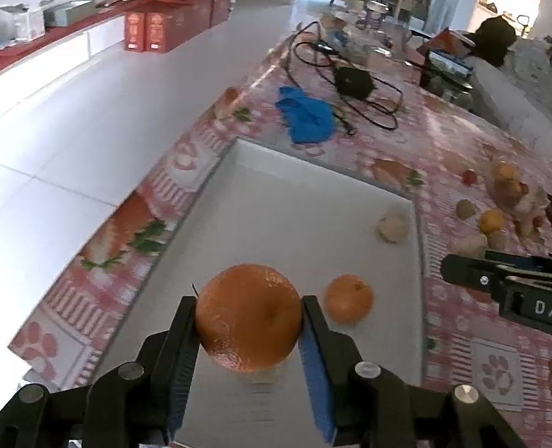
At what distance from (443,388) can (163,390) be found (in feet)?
0.838

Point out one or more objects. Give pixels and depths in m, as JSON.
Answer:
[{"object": "smaller orange", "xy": [348, 298], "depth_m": 0.245}, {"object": "pale fruit", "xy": [392, 227], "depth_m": 0.327}, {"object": "table", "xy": [493, 374], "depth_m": 0.251}, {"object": "white tray", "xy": [256, 204], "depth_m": 0.331}]

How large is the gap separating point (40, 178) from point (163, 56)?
49.94 inches

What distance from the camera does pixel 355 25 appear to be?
3.618 ft

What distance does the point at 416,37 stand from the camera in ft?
7.856

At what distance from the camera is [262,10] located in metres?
3.288

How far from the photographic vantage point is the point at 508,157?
0.605m

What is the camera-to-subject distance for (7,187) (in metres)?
0.918

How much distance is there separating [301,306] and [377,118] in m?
0.509

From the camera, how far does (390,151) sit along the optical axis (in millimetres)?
473

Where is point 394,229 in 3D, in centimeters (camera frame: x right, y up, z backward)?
(11.9, -0.6, -32.7)

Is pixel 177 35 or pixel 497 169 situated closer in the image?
pixel 497 169

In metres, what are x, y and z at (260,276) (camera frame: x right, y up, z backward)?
(-0.005, -0.016, -0.105)

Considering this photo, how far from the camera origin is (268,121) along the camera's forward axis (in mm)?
456

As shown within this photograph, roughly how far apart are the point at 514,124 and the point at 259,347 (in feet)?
6.401

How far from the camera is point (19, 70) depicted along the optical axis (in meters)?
1.087

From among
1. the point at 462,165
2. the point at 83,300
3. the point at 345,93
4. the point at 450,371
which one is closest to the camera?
the point at 83,300

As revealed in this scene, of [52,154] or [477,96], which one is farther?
[477,96]
